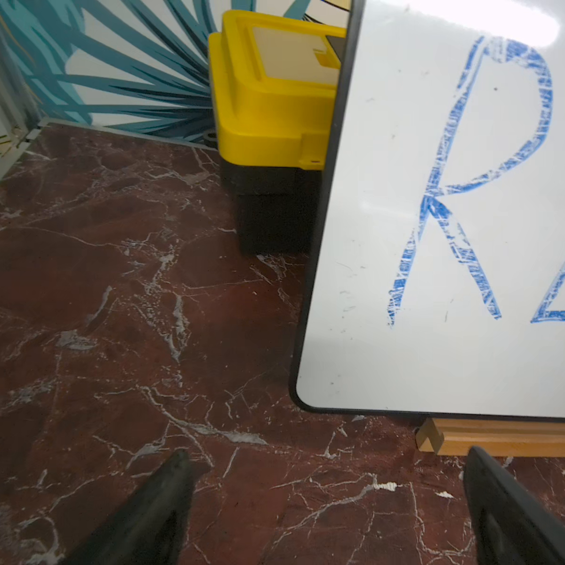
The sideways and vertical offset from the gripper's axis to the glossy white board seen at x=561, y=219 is 0.144 m to the right and 0.032 m up.
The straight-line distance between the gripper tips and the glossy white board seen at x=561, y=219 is 0.194 m.
